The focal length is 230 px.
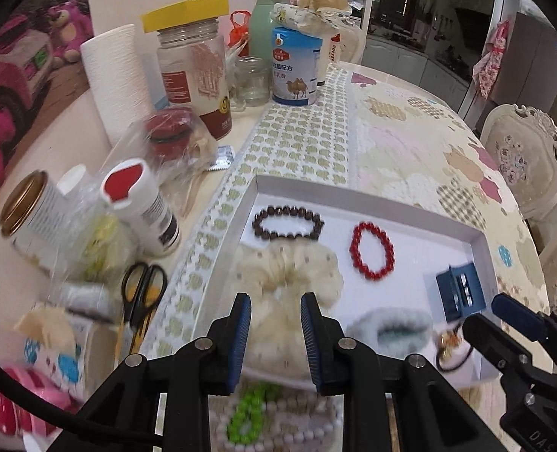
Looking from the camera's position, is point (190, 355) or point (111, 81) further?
point (111, 81)

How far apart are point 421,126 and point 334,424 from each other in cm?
60.5

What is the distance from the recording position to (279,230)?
26.6 cm

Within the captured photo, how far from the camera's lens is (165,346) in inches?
7.24

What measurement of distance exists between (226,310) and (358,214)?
195mm

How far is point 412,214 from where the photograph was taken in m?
0.26

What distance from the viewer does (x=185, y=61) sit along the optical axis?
24.9 cm

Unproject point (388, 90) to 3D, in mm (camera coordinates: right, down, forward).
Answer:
(337, -423, 574)

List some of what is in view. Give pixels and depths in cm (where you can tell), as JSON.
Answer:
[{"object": "pearl bracelet", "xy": [276, 438]}, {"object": "pale blue fuzzy scrunchie", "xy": [390, 326], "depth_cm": 16.4}, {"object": "brown bead bracelet", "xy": [287, 222]}, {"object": "green bead bracelet", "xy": [248, 415]}, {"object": "red bead bracelet", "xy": [371, 256]}, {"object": "white tray", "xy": [367, 202], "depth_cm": 27.0}]

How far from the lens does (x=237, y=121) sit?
416mm

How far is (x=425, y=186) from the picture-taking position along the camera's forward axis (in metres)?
0.33

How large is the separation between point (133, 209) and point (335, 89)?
0.57 metres

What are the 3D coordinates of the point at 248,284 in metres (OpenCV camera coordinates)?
(-0.025, 0.050, 0.194)

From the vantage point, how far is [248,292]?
0.19 m

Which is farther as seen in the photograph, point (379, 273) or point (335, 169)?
point (335, 169)

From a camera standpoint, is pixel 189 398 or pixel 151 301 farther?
pixel 151 301

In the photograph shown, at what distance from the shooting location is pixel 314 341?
8.1 centimetres

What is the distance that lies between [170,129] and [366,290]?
0.31 metres
